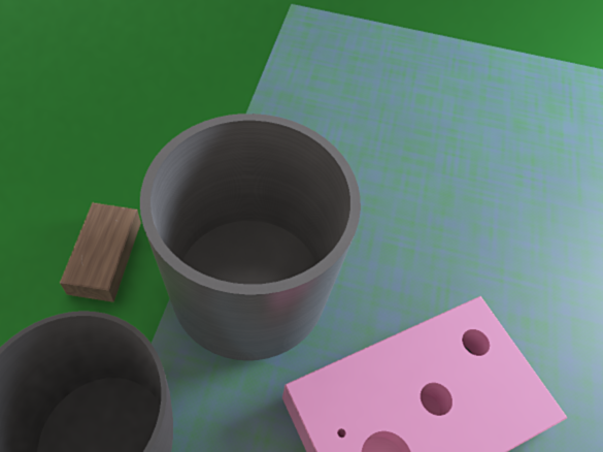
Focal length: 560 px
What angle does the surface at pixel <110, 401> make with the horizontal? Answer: 0 deg
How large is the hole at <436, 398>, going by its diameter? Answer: 0.7 inches
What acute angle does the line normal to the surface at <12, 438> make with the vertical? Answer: 86 deg
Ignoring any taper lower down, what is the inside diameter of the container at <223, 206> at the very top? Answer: 3.8 inches
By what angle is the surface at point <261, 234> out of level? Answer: 0 deg
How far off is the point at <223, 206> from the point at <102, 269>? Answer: 3.2 inches
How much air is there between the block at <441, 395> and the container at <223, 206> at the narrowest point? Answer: 0.9 inches
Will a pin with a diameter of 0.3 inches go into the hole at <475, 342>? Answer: yes
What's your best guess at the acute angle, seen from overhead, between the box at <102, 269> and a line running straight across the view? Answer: 83 deg
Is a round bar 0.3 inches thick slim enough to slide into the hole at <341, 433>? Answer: no
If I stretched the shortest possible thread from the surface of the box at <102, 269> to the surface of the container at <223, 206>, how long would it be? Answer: 1.1 inches
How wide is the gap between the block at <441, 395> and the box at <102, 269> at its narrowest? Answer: 4.5 inches
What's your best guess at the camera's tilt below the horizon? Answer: 57 deg
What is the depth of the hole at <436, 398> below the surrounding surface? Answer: 0.9 inches
